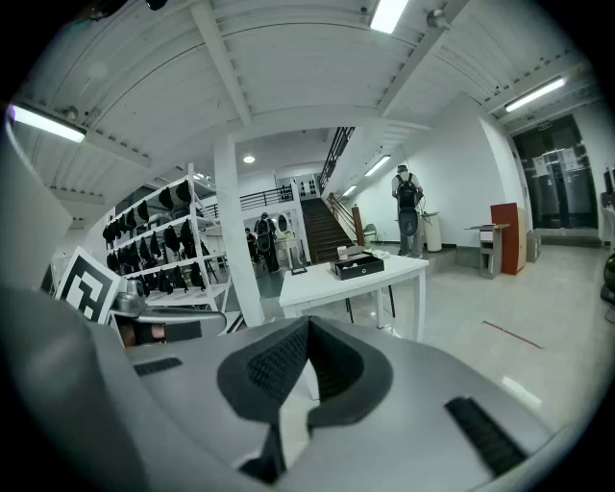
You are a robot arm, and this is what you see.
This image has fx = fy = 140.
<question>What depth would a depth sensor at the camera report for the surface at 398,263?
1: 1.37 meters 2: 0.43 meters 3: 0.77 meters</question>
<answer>3</answer>
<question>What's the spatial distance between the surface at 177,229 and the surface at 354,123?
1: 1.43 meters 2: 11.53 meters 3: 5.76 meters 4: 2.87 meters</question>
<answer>4</answer>
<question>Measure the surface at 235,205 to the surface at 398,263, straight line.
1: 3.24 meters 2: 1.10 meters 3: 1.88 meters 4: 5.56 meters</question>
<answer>3</answer>
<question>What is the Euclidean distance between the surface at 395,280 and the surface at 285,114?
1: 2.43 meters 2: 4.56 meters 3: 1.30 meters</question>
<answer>1</answer>
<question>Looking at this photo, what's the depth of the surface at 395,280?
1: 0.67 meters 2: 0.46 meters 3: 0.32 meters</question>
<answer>1</answer>
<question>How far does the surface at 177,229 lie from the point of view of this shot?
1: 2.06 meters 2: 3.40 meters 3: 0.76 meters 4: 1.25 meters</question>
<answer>4</answer>
